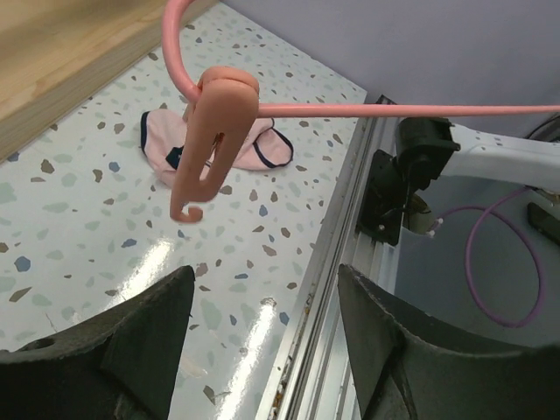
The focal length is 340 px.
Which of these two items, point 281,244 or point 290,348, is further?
point 281,244

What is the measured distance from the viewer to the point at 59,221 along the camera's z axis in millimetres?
353

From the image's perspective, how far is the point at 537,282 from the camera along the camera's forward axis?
61.3cm

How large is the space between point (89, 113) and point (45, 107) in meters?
0.062

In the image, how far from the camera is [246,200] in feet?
1.522

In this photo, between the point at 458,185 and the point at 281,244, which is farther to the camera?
the point at 458,185

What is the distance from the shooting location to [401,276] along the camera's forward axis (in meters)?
0.492

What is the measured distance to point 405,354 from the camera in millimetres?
71

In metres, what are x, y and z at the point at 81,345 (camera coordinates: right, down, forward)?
(-0.042, 0.027, 0.070)

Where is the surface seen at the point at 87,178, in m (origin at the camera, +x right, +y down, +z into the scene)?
(-0.228, -0.039, 0.391)

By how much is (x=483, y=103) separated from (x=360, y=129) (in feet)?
0.904

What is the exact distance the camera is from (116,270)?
34.9 cm

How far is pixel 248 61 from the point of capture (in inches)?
25.41

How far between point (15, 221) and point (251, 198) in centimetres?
26.2

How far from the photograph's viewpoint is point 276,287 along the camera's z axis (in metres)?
0.411

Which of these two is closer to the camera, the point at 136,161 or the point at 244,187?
the point at 136,161

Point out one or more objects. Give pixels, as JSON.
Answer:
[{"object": "clip", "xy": [226, 109]}]

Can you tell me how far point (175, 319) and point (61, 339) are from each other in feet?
0.151
